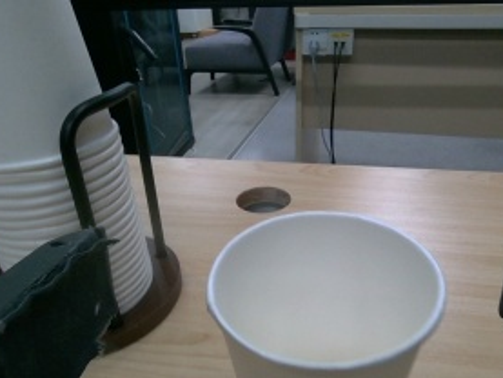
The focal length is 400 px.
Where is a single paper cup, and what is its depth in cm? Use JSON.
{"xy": [325, 318], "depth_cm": 17.7}
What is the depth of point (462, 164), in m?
1.990
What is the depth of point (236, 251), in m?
0.142
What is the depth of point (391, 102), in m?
1.381
